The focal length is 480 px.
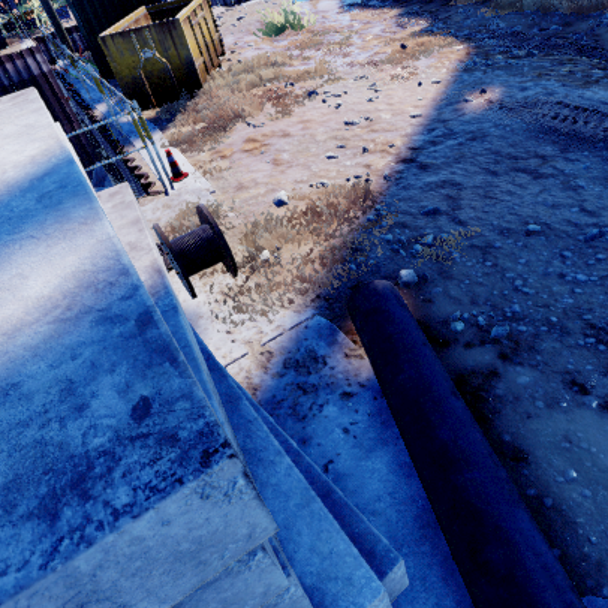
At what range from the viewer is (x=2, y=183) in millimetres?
2165

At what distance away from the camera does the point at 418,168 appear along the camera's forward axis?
6.42 metres

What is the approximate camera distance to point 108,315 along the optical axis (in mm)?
1221

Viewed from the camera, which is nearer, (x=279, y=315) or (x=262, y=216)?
(x=279, y=315)

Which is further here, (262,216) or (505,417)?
(262,216)

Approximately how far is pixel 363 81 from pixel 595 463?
29.9ft

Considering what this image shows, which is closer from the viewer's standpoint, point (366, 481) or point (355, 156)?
point (366, 481)

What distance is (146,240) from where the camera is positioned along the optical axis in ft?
11.1

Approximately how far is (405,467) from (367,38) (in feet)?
41.6

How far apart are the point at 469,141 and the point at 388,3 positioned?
11733mm

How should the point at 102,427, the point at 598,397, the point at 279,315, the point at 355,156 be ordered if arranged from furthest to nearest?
the point at 355,156
the point at 279,315
the point at 598,397
the point at 102,427

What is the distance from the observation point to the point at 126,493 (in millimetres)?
821

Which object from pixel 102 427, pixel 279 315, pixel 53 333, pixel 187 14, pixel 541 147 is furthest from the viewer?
pixel 187 14

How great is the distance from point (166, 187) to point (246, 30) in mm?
11734

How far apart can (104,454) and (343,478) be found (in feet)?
8.85

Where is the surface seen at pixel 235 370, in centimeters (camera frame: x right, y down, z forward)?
(-60, 60, 436)

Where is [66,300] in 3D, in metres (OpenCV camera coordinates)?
(-0.63, -0.01, 1.32)

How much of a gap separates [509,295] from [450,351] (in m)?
0.86

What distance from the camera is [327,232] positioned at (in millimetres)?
5515

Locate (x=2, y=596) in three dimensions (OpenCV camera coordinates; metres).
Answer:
(-0.44, 0.43, 0.74)

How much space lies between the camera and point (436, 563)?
280 cm

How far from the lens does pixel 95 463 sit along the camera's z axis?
2.90 ft

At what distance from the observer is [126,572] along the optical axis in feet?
2.77
